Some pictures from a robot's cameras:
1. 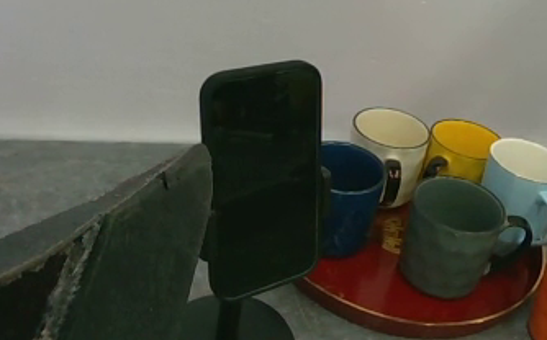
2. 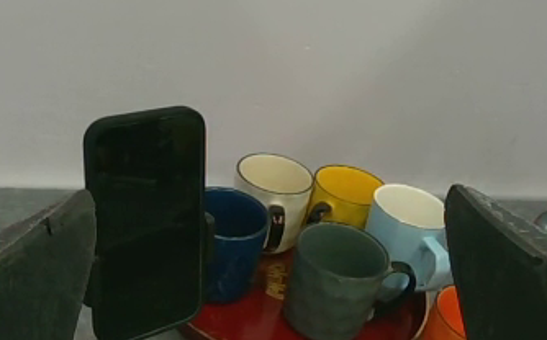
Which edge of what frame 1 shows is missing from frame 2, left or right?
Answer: Left
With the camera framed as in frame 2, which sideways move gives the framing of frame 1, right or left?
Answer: Left
